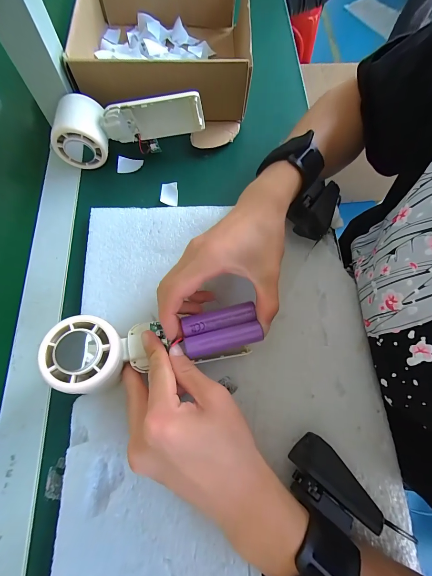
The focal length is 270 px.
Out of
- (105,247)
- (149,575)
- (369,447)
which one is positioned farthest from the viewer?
(105,247)

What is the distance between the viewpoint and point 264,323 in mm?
224

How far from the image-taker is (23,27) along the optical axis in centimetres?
24.2

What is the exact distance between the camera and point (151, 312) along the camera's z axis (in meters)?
0.267

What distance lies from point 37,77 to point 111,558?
44.6 centimetres

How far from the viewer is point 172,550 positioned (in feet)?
0.673

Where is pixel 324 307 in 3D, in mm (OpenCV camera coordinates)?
(111, 20, 273)

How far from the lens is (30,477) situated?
226mm

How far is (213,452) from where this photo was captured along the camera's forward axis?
0.542ft

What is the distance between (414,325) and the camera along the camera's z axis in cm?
21.6

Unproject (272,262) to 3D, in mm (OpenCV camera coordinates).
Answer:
(47, -21, 222)

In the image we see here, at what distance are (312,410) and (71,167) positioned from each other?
1.216 ft

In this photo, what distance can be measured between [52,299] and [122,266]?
7.9cm

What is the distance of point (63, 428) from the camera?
239mm

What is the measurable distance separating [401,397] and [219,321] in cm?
16.2

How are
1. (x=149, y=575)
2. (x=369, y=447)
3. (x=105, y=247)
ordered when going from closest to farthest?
(x=149, y=575) < (x=369, y=447) < (x=105, y=247)

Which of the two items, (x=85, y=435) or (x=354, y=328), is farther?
(x=354, y=328)

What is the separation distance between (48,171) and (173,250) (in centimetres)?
18.1

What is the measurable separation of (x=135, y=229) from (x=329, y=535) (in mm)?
299

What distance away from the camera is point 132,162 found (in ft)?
1.086

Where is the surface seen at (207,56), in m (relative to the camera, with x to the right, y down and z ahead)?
(-0.013, -0.332, 0.386)

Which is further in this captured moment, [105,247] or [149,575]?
[105,247]

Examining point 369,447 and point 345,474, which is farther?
point 369,447
